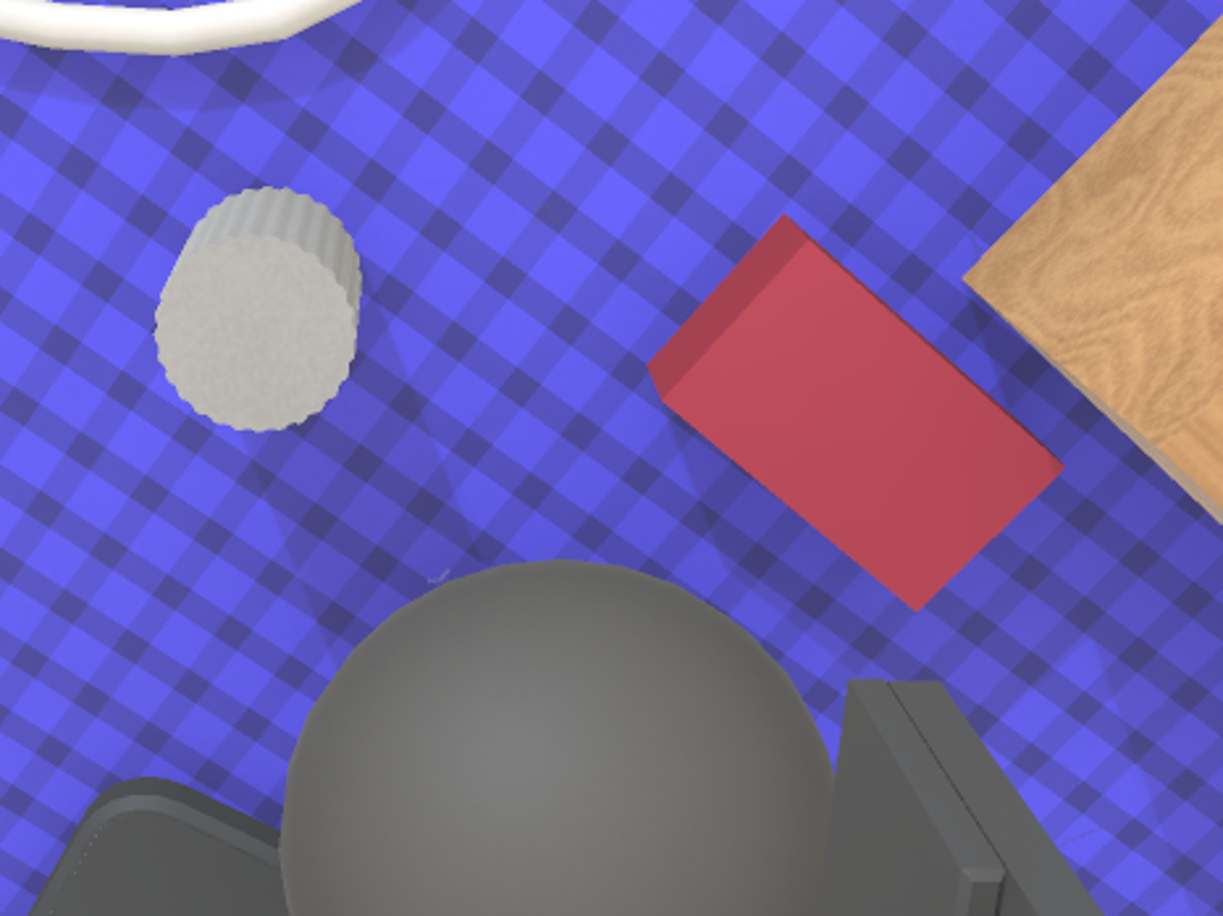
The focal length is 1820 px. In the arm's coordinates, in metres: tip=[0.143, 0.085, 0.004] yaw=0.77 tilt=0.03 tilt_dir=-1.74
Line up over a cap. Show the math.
Cap: at (261, 311)
Spot straight below the gripper: (294, 375)
Gap right in the image ≈ -0.004 m
Gap up in the image ≈ 0.007 m
Image right, in the arm's axes = (cos(yaw), sin(yaw)) = (cos(0.77), sin(0.77)) = (0.718, 0.696)
Image up, in the arm's axes = (-sin(yaw), cos(yaw)) = (-0.696, 0.718)
Move = gap right × image right + gap up × image up = -0.004 × (0.718, 0.696) + 0.007 × (-0.696, 0.718) = (-0.008, 0.002) m
Target = tip + move = (0.143, 0.085) + (-0.008, 0.002) = (0.135, 0.087) m
Distance to move = √((-0.008)² + 0.002²) = 0.008 m
Lined up to begin with (within 0.02 m)? 0.008 < 0.02, so yes
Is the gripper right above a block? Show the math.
Block: at (851, 416)
Spot straight below the gripper: (294, 375)
Gap right in the image ≈ 0.065 m
Gap up in the image ≈ -0.007 m
Image right, in the arm's axes = (cos(yaw), sin(yaw)) = (cos(0.77), sin(0.77)) = (0.718, 0.696)
Image up, in the arm's axes = (-sin(yaw), cos(yaw)) = (-0.696, 0.718)
Move = gap right × image right + gap up × image up = 0.065 × (0.718, 0.696) + (-0.007) × (-0.696, 0.718) = (0.052, 0.040) m
Target = tip + move = (0.143, 0.085) + (0.052, 0.040) = (0.195, 0.125) m
Distance to move = √(0.052² + 0.040²) = 0.066 m
Lined up (within 0.02 m)? 0.066 ≥ 0.02, so no
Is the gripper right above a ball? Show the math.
Ball: at (557, 841)
Spot straight below the gripper: (294, 375)
Gap right in the image ≈ 0.028 m
Gap up in the image ≈ -0.038 m
Image right, in the arm's axes = (cos(yaw), sin(yaw)) = (cos(0.77), sin(0.77)) = (0.718, 0.696)
Image up, in the arm's axes = (-sin(yaw), cos(yaw)) = (-0.696, 0.718)
Move = gap right × image right + gap up × image up = 0.028 × (0.718, 0.696) + (-0.038) × (-0.696, 0.718) = (0.047, -0.008) m
Target = tip + move = (0.143, 0.085) + (0.047, -0.008) = (0.190, 0.077) m
Distance to move = √(0.047² + (-0.008)²) = 0.048 m
Lined up (within 0.02 m)? 0.048 ≥ 0.02, so no
